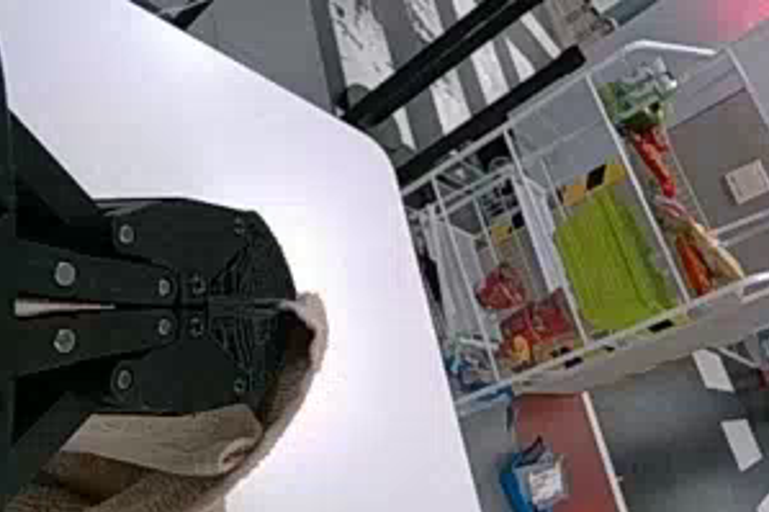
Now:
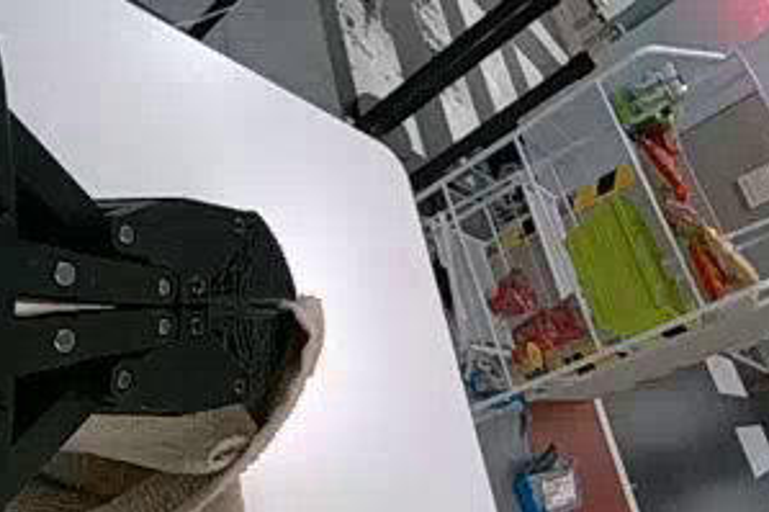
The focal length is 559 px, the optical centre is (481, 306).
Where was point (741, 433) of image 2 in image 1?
[727, 427]
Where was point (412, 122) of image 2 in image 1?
[402, 113]
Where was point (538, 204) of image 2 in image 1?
[528, 198]
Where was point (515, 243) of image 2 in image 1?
[504, 236]
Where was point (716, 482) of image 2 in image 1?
[701, 475]
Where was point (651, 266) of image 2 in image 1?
[638, 261]
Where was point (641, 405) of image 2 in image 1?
[629, 398]
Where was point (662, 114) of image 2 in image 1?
[651, 109]
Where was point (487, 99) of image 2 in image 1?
[478, 91]
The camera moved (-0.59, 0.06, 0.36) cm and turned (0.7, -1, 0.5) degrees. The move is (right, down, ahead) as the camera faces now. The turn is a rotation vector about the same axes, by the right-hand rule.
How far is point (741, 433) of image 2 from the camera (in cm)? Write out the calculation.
In image 1: (727, 427)
Lens distortion: small
Without the rotation = (727, 427) rotated by (-0.7, 1, -0.5) degrees = (741, 433)
Parallax in x = 741 - 741 = 0 px, too small to triangulate
Estimated depth ≈ 621.2 cm
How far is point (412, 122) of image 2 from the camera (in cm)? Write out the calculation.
In image 1: (402, 113)
Lens distortion: small
Without the rotation = (402, 113) rotated by (-0.7, 1, -0.5) degrees = (411, 122)
Parallax in x = 411 - 412 = -1 px, too small to triangulate
Estimated depth ≈ 263.0 cm
